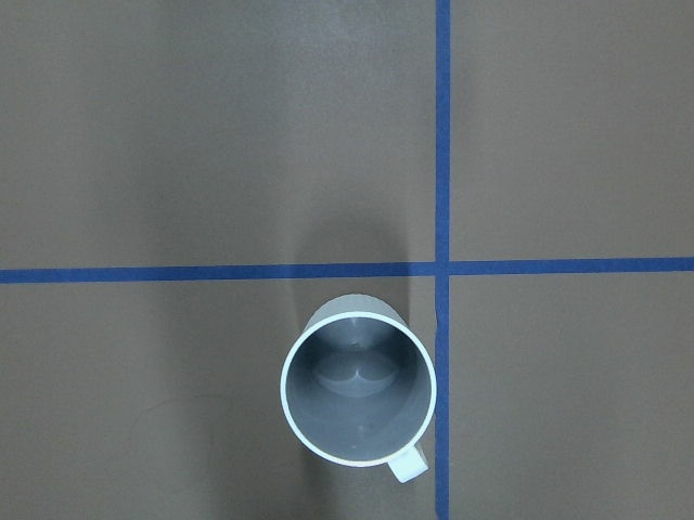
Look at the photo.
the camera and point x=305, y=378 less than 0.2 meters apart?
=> no
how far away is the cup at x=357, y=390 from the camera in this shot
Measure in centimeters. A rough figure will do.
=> The camera is 36 centimeters from the cup at x=357, y=390.
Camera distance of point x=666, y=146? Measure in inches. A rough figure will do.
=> Its depth is about 14 inches.
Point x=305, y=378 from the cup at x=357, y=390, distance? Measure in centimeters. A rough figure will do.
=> My estimate is 4 centimeters.
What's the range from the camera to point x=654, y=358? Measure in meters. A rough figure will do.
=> Roughly 0.36 meters.
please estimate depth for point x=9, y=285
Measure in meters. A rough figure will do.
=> That's 0.36 meters.
